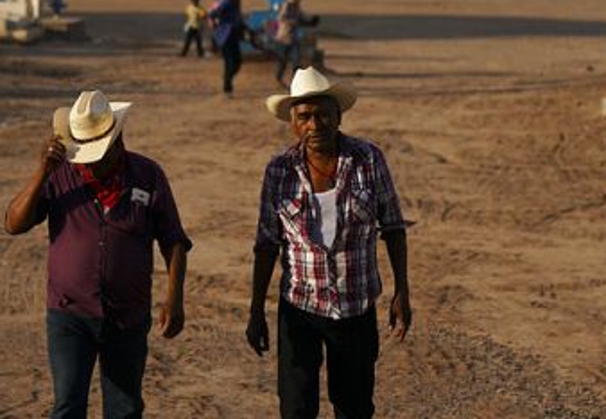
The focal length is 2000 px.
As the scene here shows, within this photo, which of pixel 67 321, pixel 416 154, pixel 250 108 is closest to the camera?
pixel 67 321

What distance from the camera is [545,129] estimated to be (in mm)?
21639

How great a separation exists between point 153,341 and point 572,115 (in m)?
12.5

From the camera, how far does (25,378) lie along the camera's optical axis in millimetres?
9920

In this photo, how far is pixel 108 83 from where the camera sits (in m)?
26.6

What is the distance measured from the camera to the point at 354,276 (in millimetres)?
7253

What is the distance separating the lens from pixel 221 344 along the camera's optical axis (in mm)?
10915

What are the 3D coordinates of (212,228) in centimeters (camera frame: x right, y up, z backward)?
(-68, -14, -1505)

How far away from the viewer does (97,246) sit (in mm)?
7218

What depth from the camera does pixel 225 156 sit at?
19.1m

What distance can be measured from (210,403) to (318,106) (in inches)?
104

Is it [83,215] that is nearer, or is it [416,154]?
[83,215]

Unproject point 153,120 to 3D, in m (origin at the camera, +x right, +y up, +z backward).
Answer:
(-1.65, 0.98, -22.05)

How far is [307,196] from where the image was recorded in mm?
7252

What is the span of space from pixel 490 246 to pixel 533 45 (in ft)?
64.5

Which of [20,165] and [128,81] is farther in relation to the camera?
[128,81]

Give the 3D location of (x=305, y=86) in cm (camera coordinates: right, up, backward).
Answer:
(1, 45, -733)

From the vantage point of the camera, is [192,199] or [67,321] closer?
[67,321]

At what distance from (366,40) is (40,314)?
23.5 metres

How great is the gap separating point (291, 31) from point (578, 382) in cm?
1684

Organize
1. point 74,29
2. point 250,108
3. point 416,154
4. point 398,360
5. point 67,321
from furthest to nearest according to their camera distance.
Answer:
point 74,29 → point 250,108 → point 416,154 → point 398,360 → point 67,321

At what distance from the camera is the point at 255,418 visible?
926 cm

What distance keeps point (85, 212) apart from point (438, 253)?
7.15 metres
